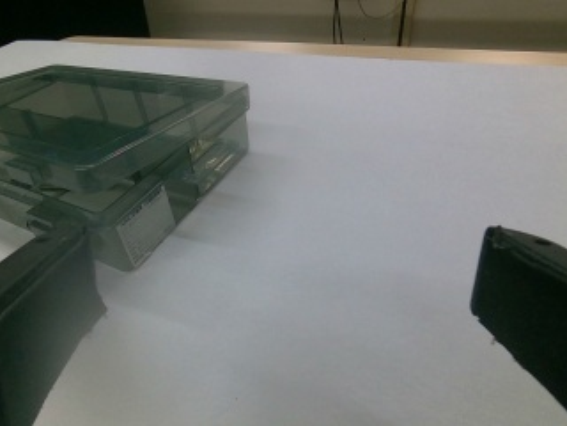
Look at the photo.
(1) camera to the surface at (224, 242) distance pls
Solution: The surface at (224, 242) sits about 8.0 inches away.
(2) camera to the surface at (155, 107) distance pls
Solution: The surface at (155, 107) sits about 11.3 inches away.
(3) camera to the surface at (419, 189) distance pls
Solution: The surface at (419, 189) sits about 9.0 inches away.
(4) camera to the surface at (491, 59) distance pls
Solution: The surface at (491, 59) sits about 16.8 inches away.
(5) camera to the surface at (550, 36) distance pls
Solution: The surface at (550, 36) sits about 52.3 inches away.
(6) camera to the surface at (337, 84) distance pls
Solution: The surface at (337, 84) sits about 13.8 inches away.
